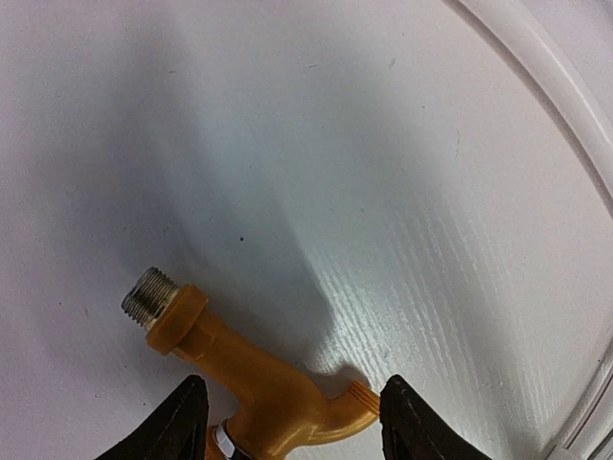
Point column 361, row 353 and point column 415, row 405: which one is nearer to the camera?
point column 415, row 405
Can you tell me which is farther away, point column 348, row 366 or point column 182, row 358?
point column 348, row 366
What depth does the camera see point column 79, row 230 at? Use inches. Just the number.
4.4
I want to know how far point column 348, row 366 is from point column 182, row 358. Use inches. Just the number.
2.7
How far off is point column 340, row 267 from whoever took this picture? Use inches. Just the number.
5.0
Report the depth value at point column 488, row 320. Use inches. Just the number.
5.5
